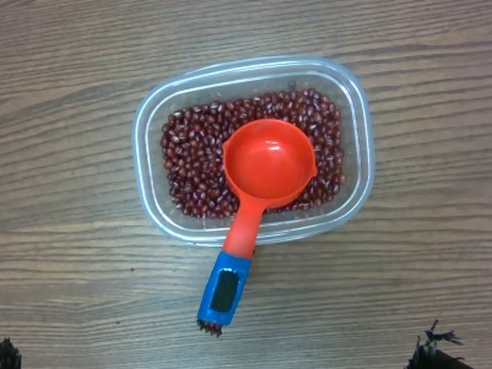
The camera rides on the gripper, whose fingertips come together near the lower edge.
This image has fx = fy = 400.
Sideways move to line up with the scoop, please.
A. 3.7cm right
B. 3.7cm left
A.
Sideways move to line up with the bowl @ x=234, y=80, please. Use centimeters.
1.1cm right
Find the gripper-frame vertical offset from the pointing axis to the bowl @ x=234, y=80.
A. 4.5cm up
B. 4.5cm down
A.
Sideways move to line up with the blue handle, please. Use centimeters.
0.4cm right
